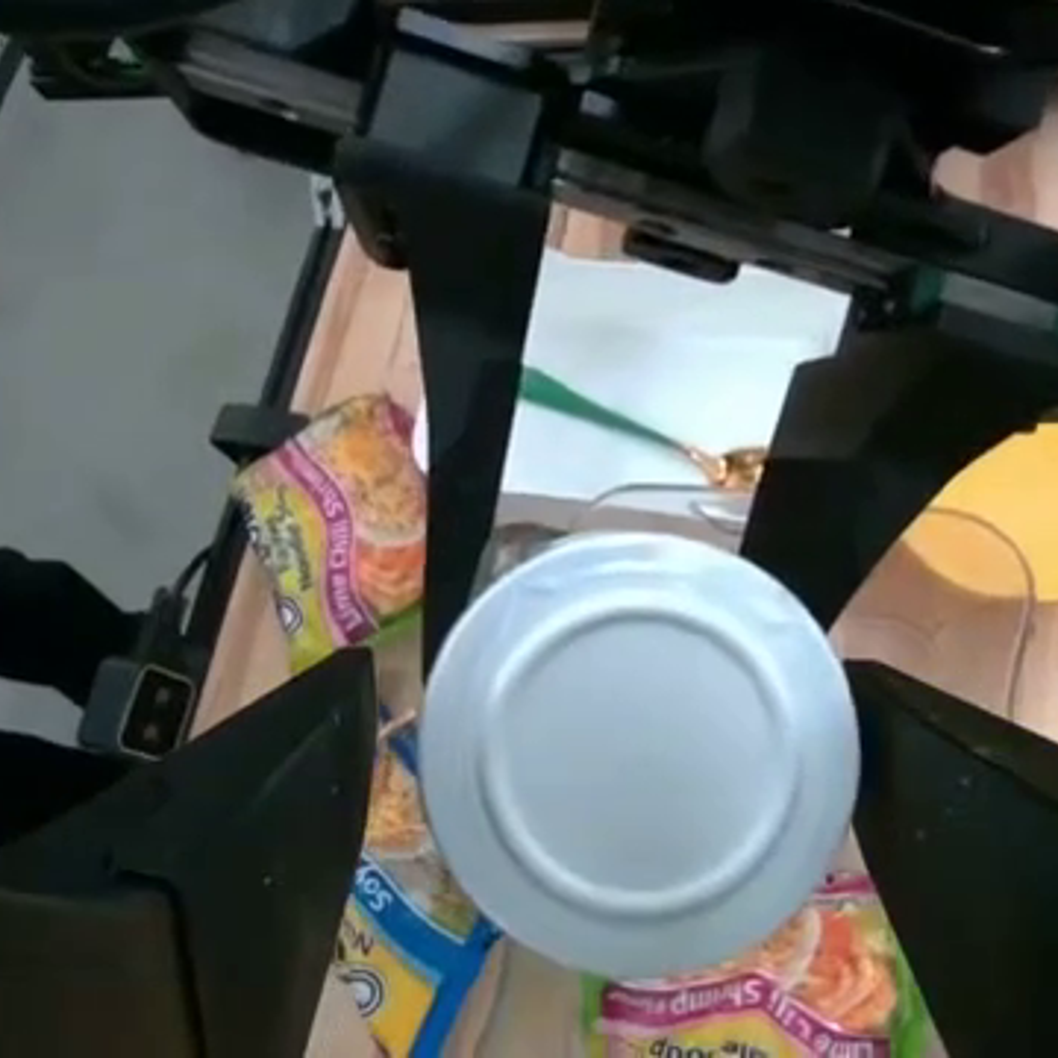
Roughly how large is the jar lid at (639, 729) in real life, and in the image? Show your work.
Physical size ≈ 4.5 cm
Opposite edges: (639, 533), (639, 980)
Size in pixels = 980 - 533 = 447 px
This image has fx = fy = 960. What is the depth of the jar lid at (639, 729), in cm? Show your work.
Depth = focal length · physical size / size in pixels = 960 · 4.5 / 447 = 9.7 cm
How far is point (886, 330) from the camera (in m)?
0.152
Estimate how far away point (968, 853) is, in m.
0.079
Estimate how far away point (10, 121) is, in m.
2.019
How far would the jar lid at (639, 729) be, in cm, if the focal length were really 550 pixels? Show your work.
Depth = focal length · physical size / size in pixels = 550 · 4.5 / 447 = 5.5 cm
